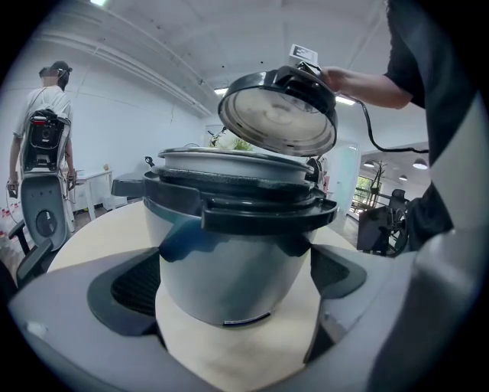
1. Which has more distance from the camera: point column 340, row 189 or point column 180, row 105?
Point column 340, row 189
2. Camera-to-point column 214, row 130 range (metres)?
3.89 m
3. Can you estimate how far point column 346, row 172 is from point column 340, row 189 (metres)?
0.62 m
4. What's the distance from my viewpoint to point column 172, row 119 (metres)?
2.72 m
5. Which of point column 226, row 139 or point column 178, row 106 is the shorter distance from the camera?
Point column 226, row 139
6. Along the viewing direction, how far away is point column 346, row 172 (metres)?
3.10 m
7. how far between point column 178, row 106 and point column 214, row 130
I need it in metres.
1.47 m
